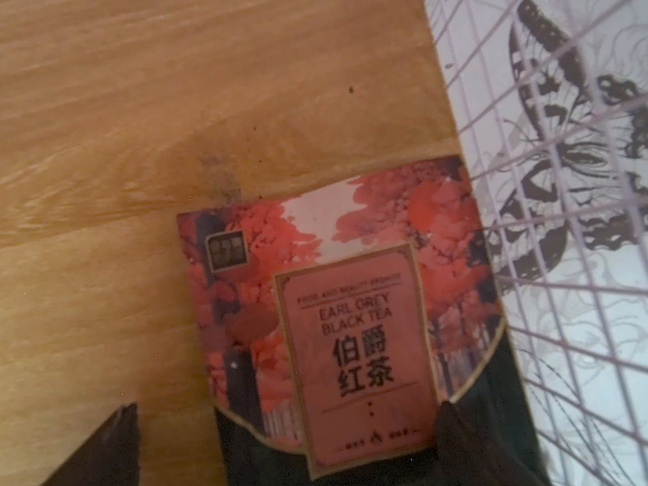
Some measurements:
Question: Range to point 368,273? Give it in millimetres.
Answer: about 97 millimetres

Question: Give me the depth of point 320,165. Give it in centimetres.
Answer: about 10.0 centimetres

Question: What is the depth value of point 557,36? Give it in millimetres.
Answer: about 125 millimetres

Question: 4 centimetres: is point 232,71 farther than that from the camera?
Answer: yes

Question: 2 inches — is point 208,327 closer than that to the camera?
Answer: no

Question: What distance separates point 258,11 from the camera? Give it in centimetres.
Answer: about 10.3 centimetres

